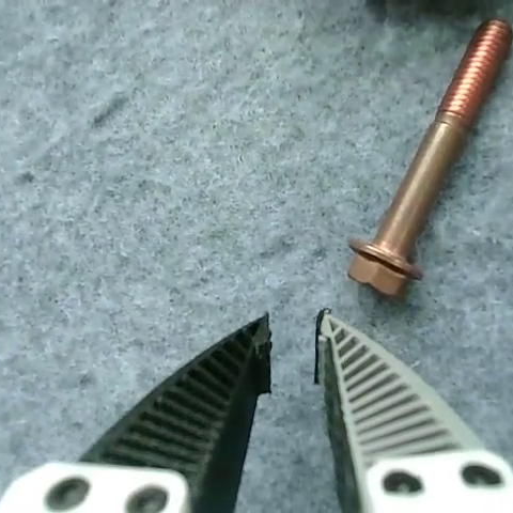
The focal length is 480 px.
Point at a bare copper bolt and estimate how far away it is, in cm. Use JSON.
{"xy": [428, 175], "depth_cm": 12.2}
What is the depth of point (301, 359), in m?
0.139
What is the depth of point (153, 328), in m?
0.153
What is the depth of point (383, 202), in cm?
13.3
